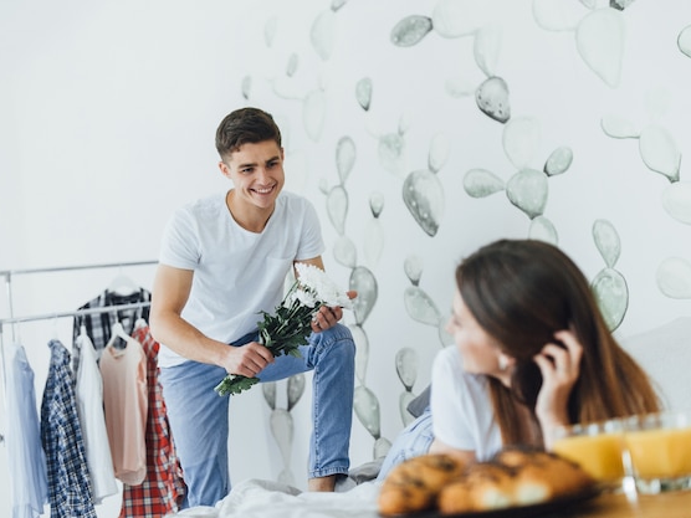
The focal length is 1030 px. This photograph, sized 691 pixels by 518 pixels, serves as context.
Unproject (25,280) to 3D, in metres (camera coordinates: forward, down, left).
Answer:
(4.69, 0.10, 1.45)

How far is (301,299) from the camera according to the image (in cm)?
260

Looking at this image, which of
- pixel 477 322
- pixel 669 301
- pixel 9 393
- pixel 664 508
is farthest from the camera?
pixel 9 393

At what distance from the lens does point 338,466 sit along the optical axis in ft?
8.48

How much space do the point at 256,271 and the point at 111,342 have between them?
0.88 meters

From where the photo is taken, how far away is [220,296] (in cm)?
296

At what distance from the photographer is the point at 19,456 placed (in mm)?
3248

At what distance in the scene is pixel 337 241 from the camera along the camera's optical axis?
3.45m

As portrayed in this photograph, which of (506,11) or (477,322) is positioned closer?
(477,322)

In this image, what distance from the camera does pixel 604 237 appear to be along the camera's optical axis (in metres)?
2.67

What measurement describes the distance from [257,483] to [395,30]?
172cm

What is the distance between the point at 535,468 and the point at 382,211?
7.67 ft

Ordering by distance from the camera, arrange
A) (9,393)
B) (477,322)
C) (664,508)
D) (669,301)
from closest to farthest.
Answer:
1. (664,508)
2. (477,322)
3. (669,301)
4. (9,393)

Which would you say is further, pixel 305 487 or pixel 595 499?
pixel 305 487

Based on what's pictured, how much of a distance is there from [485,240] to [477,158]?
0.78 feet

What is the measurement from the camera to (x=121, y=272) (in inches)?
151

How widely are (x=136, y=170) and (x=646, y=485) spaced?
3385mm

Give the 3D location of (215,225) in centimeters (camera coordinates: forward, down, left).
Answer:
(291, -9, 37)

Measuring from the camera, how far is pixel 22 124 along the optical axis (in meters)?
4.69

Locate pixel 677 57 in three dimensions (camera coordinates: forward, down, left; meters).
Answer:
(2.51, -0.49, -0.81)

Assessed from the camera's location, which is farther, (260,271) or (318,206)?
(318,206)

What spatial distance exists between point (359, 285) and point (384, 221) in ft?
0.80

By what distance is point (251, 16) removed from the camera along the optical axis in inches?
146
